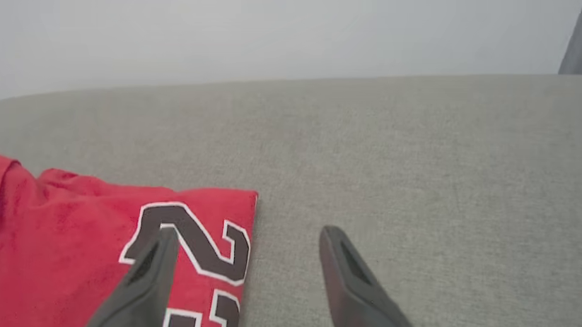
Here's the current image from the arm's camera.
Pick the farther one: the spot at [522, 207] or the spot at [66, 265]. Return JSON.

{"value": "spot at [522, 207]"}

Pick the farther one: the spot at [546, 242] or the spot at [274, 23]. Return JSON.

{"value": "spot at [274, 23]"}

Pick the farther one: the spot at [566, 51] or the spot at [489, 314]. Return JSON.

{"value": "spot at [566, 51]"}

Tell me the distance from the viewpoint to the spot at [247, 309]. I need it in mm. Return JSON.

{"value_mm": 213}

Say how far the spot at [489, 314] is from the spot at [546, 242]. I need it in mm. Return JSON.

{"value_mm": 66}

How much is the distance from the spot at [247, 309] to the spot at [522, 207]? I need it in mm. Return JSON.

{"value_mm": 194}

